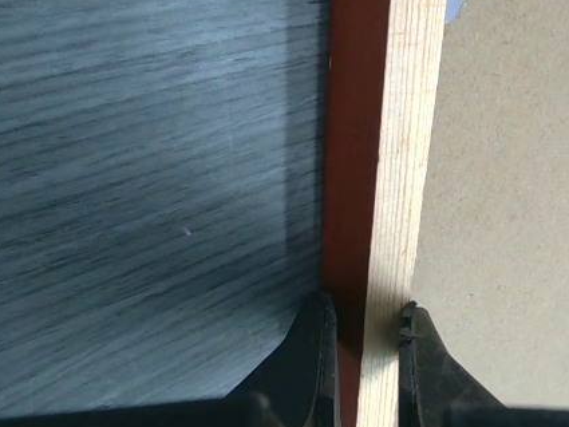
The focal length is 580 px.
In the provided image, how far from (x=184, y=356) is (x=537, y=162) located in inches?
4.53

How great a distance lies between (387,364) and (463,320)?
5.1cm

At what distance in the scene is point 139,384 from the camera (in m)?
0.13

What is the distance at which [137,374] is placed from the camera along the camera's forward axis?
13.1 centimetres

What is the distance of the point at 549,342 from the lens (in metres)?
0.22

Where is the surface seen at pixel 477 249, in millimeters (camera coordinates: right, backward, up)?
(58, -168, -11)

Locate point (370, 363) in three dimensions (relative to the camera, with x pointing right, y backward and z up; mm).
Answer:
(21, -137, -36)

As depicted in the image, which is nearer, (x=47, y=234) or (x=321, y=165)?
(x=47, y=234)

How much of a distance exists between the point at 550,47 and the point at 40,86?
0.12 m

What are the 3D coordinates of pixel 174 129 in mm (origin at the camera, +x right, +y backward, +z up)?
(-20, -114, 16)

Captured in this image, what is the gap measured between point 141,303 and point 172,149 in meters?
0.03

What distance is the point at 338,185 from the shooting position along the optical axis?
0.429 feet

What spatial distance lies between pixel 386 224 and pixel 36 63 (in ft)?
0.23

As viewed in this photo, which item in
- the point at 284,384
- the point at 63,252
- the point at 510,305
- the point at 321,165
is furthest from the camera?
the point at 510,305

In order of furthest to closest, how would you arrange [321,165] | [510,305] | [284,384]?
1. [510,305]
2. [321,165]
3. [284,384]

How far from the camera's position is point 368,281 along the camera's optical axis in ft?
0.42

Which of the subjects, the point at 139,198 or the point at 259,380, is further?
the point at 139,198

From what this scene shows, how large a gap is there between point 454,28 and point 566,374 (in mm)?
183

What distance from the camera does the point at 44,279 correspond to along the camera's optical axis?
113mm

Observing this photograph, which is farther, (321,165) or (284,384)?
(321,165)

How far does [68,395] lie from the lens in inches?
4.90

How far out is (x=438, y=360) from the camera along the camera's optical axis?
0.320ft

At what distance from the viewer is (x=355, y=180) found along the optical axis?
0.12 meters
